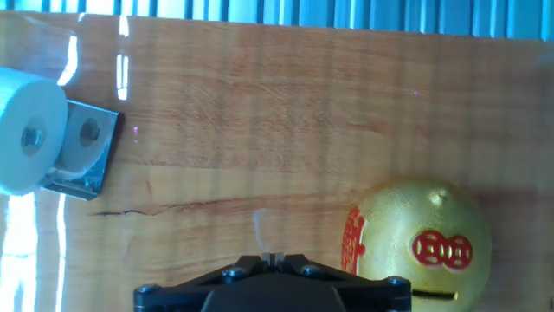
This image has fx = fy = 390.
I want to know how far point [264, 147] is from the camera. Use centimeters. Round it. About 35 cm
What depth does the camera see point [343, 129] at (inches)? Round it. About 14 in
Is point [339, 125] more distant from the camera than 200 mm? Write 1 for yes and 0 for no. 1
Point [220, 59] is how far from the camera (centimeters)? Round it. About 36 cm
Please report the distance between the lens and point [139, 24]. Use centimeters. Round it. About 36 cm
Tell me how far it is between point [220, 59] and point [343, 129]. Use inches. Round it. About 5 in
